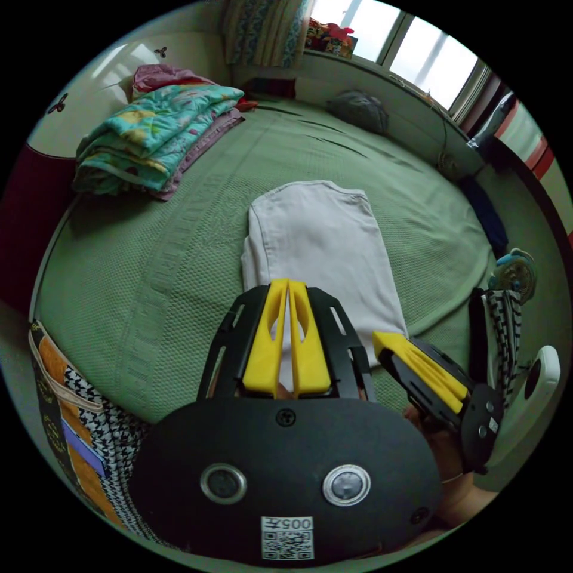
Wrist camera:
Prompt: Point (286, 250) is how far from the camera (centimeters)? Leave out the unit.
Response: 26.7

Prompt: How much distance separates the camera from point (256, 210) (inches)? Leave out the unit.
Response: 11.0

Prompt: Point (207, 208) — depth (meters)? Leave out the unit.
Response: 0.283

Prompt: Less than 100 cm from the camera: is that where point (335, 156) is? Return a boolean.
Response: True

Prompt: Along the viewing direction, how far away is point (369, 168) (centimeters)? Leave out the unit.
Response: 44.6

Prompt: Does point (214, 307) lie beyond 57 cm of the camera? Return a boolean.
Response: False

